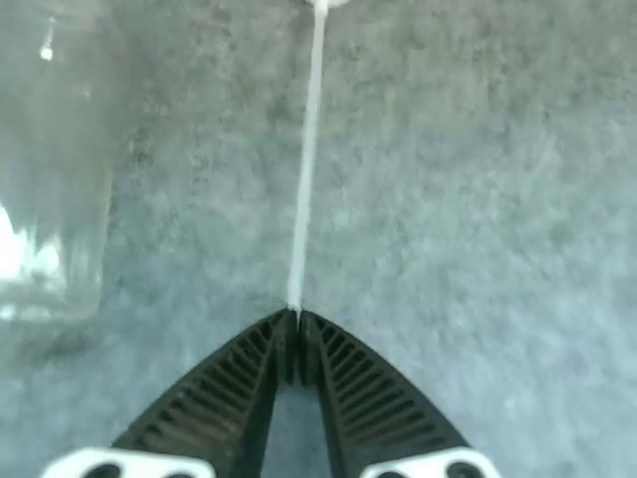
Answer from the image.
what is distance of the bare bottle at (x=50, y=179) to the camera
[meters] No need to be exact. 0.14 m
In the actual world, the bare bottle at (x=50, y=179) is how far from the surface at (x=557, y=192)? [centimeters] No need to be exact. 15 cm
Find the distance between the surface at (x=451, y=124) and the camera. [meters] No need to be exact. 0.14 m
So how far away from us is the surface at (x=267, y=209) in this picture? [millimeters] 134 mm
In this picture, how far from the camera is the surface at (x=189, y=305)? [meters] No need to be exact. 0.13 m
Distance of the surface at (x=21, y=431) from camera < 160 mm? yep
